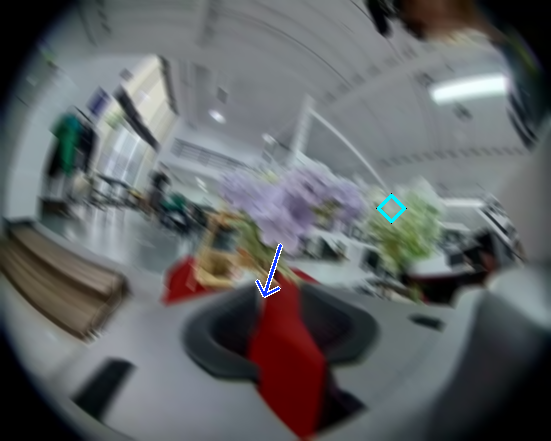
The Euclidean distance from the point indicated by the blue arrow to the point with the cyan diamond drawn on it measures 38.8 cm.
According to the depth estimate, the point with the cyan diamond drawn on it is 16.9 cm from the camera.
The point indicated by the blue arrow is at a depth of 36.4 cm.
